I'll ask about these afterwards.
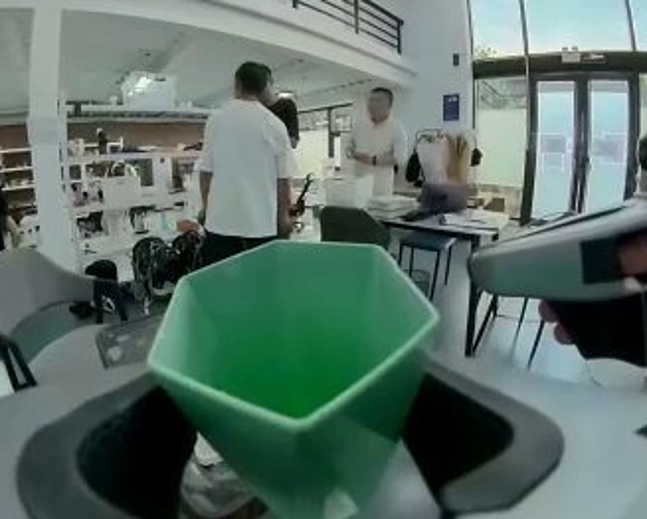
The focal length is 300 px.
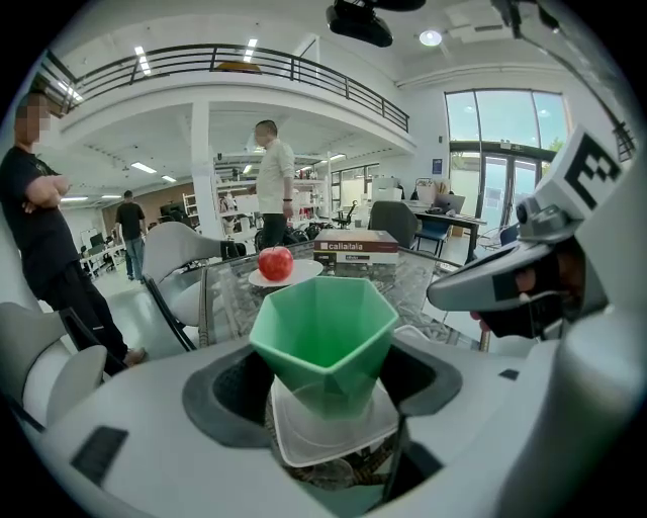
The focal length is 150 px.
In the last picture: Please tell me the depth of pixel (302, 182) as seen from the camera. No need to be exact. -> About 8 feet
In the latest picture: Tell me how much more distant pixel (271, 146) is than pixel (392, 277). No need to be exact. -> About 3 feet
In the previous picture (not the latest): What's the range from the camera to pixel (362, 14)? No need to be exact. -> About 12 feet
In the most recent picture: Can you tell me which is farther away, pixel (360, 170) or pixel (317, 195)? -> Pixel (360, 170)
